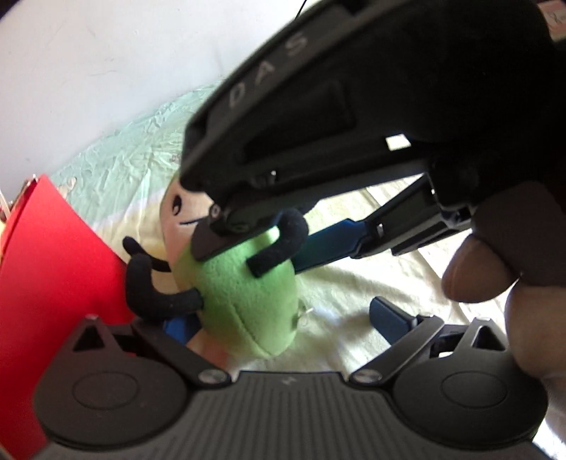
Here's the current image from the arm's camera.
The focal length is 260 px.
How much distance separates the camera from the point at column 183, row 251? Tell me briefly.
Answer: Estimated at 11.8 centimetres.
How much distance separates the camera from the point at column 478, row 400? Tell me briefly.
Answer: Estimated at 4.2 centimetres.
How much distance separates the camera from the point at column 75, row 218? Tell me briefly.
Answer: Estimated at 10.4 centimetres.
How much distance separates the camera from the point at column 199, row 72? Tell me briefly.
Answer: Estimated at 41.3 centimetres.
